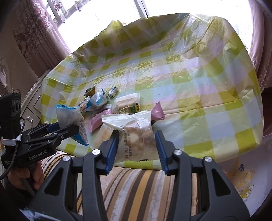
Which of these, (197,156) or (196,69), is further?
(196,69)

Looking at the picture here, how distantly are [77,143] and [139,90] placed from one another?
24.6 cm

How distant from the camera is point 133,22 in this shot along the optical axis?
0.44 meters

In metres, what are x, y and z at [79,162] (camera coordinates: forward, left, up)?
(0.066, 0.047, -0.046)

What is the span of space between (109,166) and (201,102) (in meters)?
0.22

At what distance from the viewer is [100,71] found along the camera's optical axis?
510 millimetres

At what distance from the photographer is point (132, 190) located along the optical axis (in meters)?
0.11

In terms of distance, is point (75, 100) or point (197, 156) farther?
point (75, 100)

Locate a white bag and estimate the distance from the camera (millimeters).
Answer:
[134,134], 104 millimeters

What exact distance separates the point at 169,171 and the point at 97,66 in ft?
2.12

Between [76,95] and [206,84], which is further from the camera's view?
[76,95]

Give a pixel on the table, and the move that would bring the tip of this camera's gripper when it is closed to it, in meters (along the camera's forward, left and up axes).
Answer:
[212, 81], offset (0.092, -0.198, 0.101)

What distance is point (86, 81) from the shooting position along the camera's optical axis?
50.1 centimetres

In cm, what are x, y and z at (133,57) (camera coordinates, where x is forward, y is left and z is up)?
(47.6, 2.4, 23.8)

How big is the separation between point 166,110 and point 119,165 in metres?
0.16

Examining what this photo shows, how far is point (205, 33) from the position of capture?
0.24 metres

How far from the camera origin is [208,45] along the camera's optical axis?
0.24m

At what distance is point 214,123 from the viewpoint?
0.544 feet

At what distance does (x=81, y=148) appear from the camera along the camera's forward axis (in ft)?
0.79
